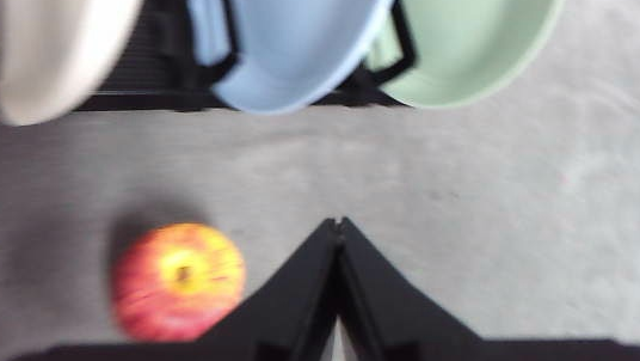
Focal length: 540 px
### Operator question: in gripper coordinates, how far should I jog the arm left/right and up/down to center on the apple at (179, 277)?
Left 89 mm and down 116 mm.

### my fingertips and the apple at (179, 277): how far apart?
About 210 mm.

